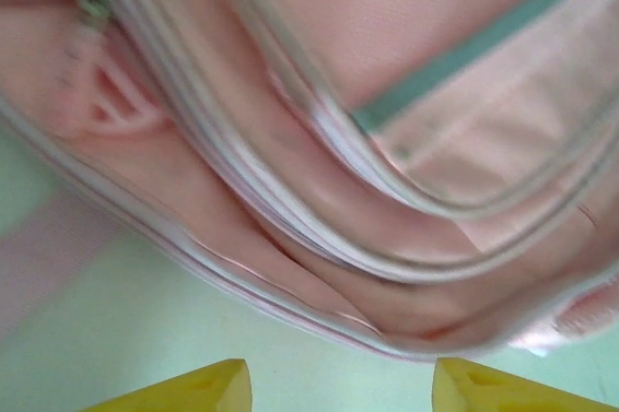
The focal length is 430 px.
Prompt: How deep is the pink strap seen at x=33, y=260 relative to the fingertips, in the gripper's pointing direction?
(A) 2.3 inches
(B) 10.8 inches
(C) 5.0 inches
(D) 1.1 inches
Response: (A)

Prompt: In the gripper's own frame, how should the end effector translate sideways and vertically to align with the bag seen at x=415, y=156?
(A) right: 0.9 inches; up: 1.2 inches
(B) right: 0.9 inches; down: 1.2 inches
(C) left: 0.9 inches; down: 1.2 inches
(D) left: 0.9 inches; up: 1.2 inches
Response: (A)

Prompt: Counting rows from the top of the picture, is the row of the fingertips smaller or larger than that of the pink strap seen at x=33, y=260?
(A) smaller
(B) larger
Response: (B)

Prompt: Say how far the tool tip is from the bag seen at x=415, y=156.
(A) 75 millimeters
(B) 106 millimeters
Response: (A)

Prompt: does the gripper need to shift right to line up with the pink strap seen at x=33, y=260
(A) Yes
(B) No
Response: (B)

